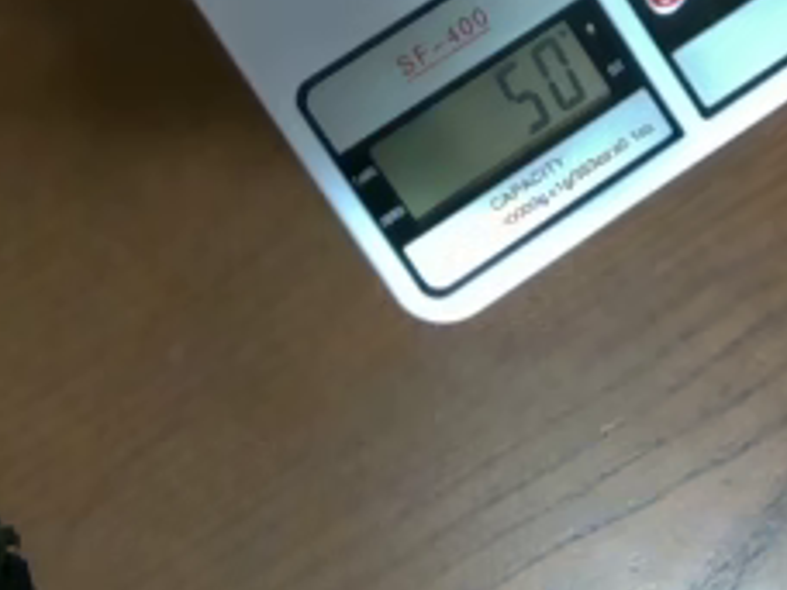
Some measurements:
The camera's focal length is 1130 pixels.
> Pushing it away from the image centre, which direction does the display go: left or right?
Right
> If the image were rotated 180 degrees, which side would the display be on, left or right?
Left
